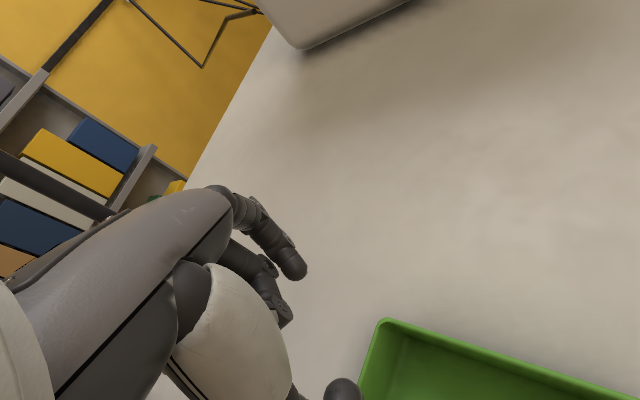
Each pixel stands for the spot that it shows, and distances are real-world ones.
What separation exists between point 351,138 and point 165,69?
1.75 metres

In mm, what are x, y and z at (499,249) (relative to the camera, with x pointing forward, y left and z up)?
(210, -110, -30)

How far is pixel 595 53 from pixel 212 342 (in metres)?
0.30

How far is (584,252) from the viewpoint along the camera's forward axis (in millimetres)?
183

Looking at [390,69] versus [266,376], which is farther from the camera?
[390,69]

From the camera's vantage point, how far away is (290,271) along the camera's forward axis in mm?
158

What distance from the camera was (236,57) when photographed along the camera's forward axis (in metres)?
2.11

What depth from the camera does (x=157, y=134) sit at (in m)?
1.72

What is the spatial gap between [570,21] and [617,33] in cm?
3.9

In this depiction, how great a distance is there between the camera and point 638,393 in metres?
0.14

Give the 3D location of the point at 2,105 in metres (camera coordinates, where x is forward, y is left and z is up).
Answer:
(1.168, 1.079, 0.321)

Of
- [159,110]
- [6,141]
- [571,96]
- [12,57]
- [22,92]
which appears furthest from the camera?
[159,110]

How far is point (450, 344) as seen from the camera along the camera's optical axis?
16.9 cm

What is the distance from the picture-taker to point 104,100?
5.095ft

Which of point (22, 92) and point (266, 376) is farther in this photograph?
point (22, 92)

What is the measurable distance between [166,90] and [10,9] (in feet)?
2.05

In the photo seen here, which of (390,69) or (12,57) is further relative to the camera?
(12,57)

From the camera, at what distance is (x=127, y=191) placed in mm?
1287

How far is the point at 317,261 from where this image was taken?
29.8 cm

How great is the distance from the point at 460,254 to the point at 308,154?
219 mm

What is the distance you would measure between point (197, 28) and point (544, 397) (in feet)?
7.22

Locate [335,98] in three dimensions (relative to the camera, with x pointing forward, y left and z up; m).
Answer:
(0.423, -0.019, 0.125)

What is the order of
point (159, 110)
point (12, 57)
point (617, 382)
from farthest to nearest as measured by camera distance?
point (159, 110)
point (12, 57)
point (617, 382)
